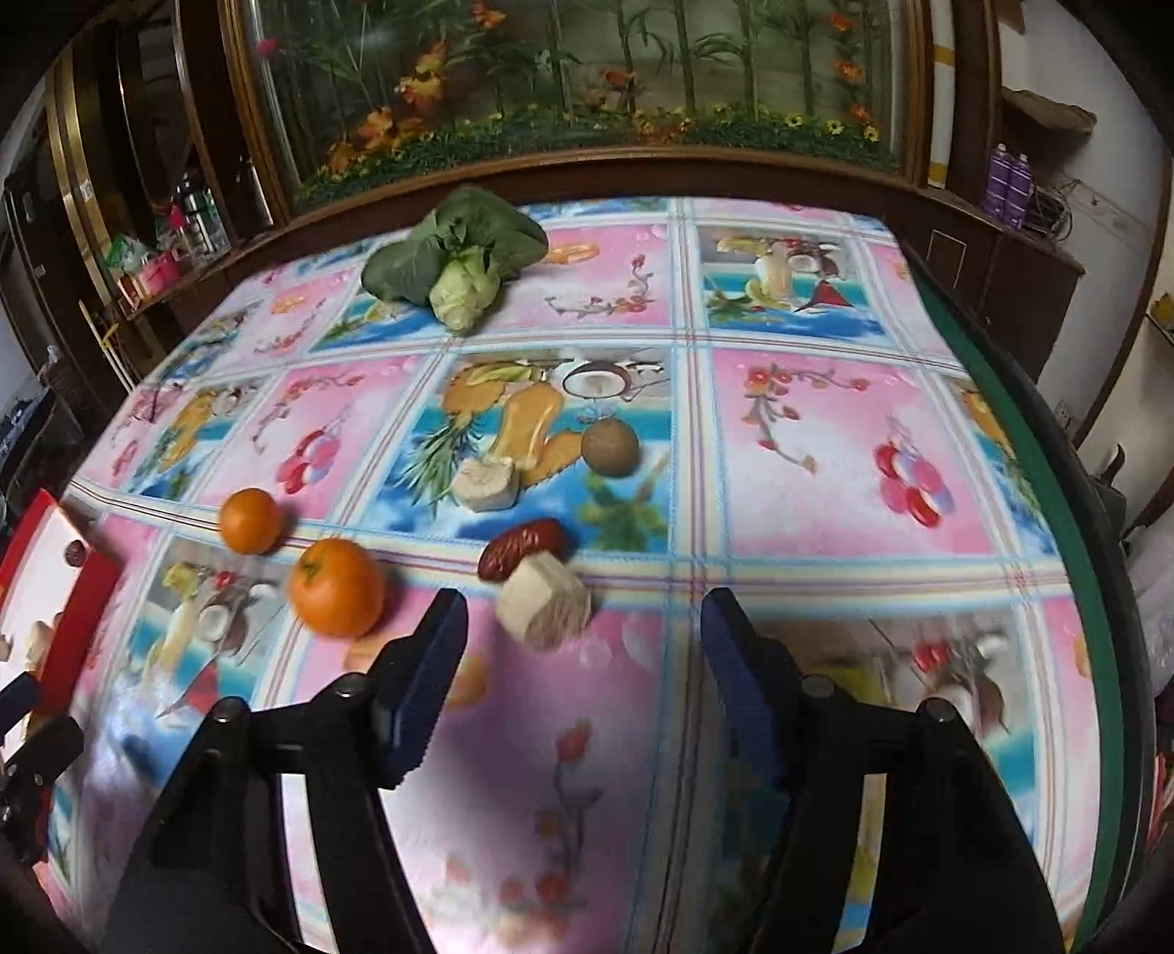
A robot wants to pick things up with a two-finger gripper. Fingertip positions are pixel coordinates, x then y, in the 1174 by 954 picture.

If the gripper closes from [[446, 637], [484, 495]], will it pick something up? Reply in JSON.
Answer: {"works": false, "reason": "misses"}

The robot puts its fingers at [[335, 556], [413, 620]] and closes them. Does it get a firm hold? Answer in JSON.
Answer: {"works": true}

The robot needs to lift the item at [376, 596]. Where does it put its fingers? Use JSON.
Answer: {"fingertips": [[329, 678], [372, 539]]}

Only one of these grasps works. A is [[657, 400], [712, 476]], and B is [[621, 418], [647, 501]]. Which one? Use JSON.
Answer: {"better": "B", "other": "misses"}

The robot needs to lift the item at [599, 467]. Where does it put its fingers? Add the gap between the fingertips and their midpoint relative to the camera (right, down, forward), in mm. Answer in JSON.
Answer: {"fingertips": [[558, 447], [667, 469]], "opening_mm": 45, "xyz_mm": [12, -10, 177]}

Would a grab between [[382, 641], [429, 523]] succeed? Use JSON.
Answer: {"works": false, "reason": "misses"}

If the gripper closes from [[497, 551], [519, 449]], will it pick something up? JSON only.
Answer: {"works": false, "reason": "blocked"}

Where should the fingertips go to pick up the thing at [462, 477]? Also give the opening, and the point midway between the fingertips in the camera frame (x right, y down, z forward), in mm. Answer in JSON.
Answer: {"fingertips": [[489, 535], [490, 456]], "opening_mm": 40, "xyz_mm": [-36, 4, 174]}

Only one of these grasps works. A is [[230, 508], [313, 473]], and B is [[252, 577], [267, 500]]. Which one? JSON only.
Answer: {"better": "B", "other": "misses"}

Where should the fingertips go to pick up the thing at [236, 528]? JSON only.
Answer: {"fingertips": [[219, 550], [306, 519]]}

